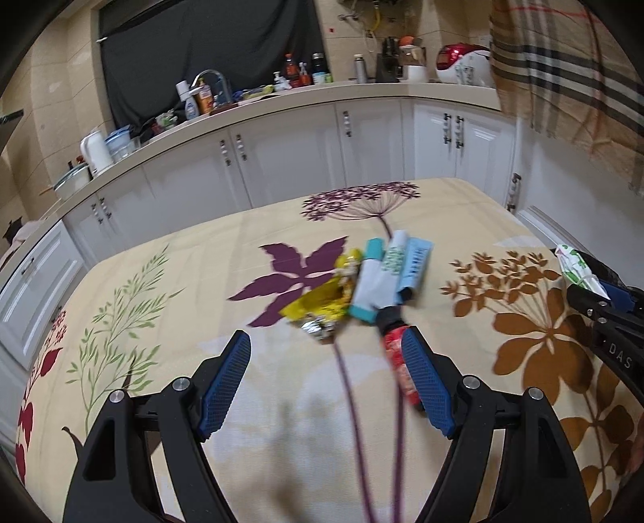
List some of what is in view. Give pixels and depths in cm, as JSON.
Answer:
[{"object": "white kitchen cabinets", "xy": [289, 161], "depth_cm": 95.9}, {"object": "white-and-teal tube", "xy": [371, 281], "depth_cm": 19.1}, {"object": "black cap", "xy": [389, 318], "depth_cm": 15.5}, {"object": "crinkled yellow foil wrapper", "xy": [322, 301], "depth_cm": 18.2}, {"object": "light blue flat packet", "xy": [415, 265], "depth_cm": 19.1}]

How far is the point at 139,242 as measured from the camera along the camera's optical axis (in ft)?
3.283

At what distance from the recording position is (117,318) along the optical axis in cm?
22.0

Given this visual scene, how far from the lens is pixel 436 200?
0.966ft

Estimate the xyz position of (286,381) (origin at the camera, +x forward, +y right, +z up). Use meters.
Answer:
(0.152, -0.026, -0.074)

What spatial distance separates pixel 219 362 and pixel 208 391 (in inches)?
0.65

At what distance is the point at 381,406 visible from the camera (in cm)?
12.9

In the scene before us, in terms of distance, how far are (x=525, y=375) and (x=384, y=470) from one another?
0.112 metres

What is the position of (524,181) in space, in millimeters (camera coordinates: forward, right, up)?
(466, 529, 236)

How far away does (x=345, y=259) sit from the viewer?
0.674 ft

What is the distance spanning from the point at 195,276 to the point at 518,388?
320mm

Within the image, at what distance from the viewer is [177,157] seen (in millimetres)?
826

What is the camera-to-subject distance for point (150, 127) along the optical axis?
1.074 meters

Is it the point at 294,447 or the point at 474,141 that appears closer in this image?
the point at 294,447

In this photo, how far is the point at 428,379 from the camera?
0.082m

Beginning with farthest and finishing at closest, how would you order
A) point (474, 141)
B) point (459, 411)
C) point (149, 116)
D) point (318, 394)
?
1. point (149, 116)
2. point (474, 141)
3. point (318, 394)
4. point (459, 411)

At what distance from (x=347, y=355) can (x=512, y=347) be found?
122 millimetres

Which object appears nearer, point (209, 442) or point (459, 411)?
point (459, 411)
